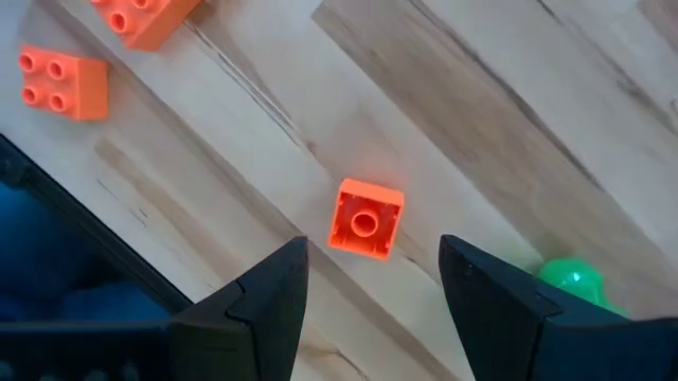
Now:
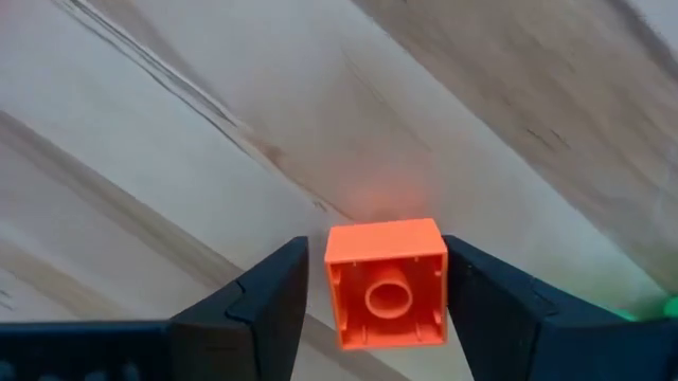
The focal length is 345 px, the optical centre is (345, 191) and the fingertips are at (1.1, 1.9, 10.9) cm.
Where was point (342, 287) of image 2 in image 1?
[342, 208]
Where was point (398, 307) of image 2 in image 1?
[368, 231]
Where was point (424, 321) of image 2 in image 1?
[381, 242]
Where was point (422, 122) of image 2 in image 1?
[396, 137]
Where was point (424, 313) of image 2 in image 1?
[381, 240]
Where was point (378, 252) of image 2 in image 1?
[366, 195]
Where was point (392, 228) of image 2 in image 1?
[376, 188]
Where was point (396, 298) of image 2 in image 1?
[368, 225]
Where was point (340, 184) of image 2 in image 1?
[347, 165]
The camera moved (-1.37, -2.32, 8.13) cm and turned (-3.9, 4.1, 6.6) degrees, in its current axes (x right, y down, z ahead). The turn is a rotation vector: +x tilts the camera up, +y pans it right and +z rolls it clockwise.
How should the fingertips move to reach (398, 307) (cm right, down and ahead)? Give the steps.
Same point in image 1: (368, 231)
Lens distortion: small
Corrected for the turn = (368, 231) rotated by (3.9, -4.1, -6.6) degrees = (346, 206)
Disparity in y = 206 − 307 = -101 px
Pixels from centre = 206 − 191 = 15 px
Depth = (focal length × move down − pixels from centre × move ahead) ÷ disparity = (345 × (-2.32) − 15 × 8.13) ÷ (-101) = (-800.4 − 121.95) ÷ (-101) = -922.35 ÷ (-101) = 9.1 cm
Right of the camera = (x − centre x) × depth ÷ focal length = (398 − 345) × 9.1 ÷ 345 = 1.4 cm
Down from the camera = (y − centre y) × depth ÷ focal length = (307 − 191) × 9.1 ÷ 345 = 3.1 cm
From the fingertips = (right, down, depth) − fingertips = (1.4, 3.1, 9.1) − (1.1, 1.9, 10.9) = (0.3, 1.2, -1.8) cm
Is that point where the fingertips would close? yes
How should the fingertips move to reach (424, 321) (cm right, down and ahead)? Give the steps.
Same point in image 1: (381, 242)
Lens distortion: small
Corrected for the turn = (381, 242) rotated by (3.9, -4.1, -6.6) degrees = (360, 215)
Disparity in y = 215 − 321 = -106 px
Pixels from centre = 215 − 191 = 24 px
Depth = (focal length × move down − pixels from centre × move ahead) ÷ disparity = (345 × (-2.32) − 24 × 8.13) ÷ (-106) = (-800.4 − 195.12) ÷ (-106) = -995.52 ÷ (-106) = 9.4 cm
Right of the camera = (x − centre x) × depth ÷ focal length = (424 − 345) × 9.4 ÷ 345 = 2.2 cm
Down from the camera = (y − centre y) × depth ÷ focal length = (321 − 191) × 9.4 ÷ 345 = 3.5 cm
From the fingertips = (right, down, depth) − fingertips = (2.2, 3.5, 9.4) − (1.1, 1.9, 10.9) = (1.1, 1.6, -1.5) cm
Is that point where the fingertips would close? maybe
